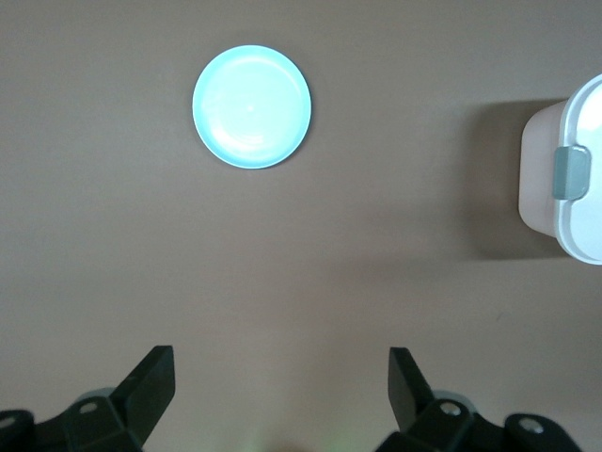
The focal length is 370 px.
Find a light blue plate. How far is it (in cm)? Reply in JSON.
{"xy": [251, 101], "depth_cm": 57.3}
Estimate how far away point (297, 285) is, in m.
0.627
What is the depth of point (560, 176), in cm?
44.7
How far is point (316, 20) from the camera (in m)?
0.560
